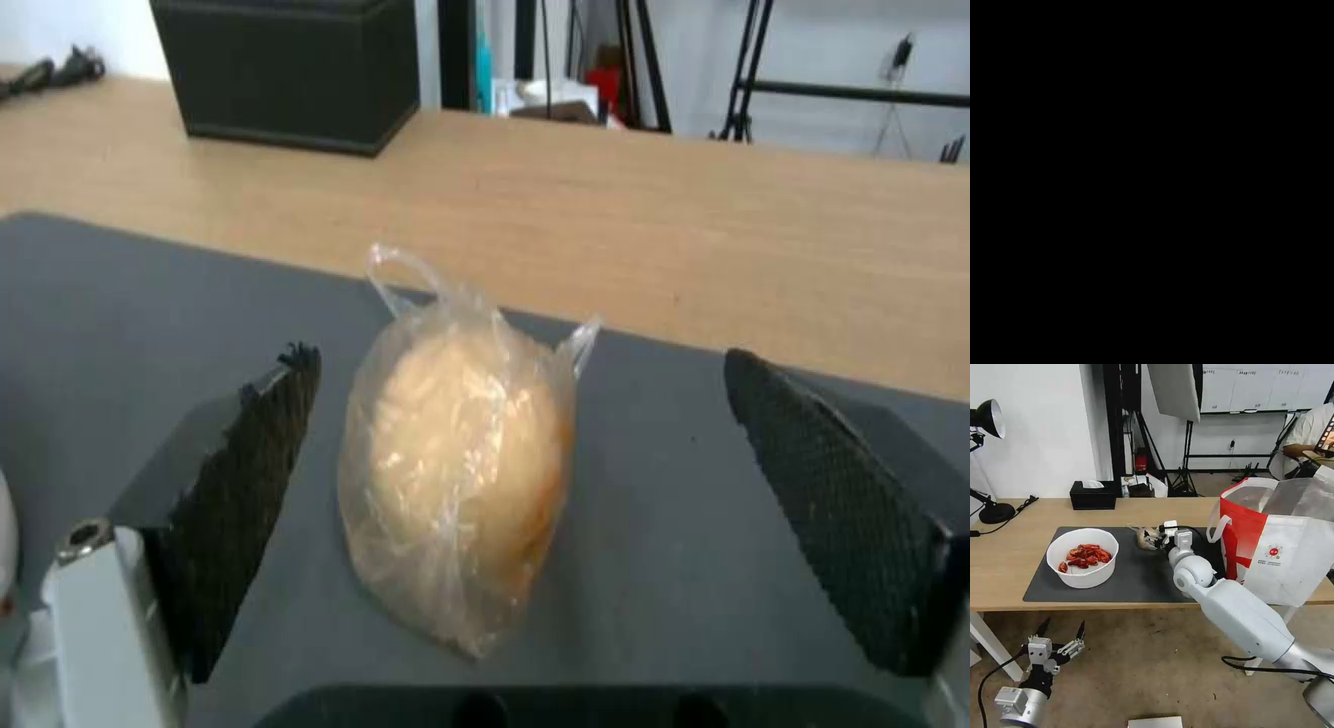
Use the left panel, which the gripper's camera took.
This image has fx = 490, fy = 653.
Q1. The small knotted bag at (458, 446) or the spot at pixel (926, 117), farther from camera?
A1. spot at pixel (926, 117)

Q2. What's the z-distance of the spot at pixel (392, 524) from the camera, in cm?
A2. 16.2

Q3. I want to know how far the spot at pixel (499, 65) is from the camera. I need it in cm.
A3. 112.7

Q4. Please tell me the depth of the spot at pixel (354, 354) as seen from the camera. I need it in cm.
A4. 26.9

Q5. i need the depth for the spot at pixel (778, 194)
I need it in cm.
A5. 39.9

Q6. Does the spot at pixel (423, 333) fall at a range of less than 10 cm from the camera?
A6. no

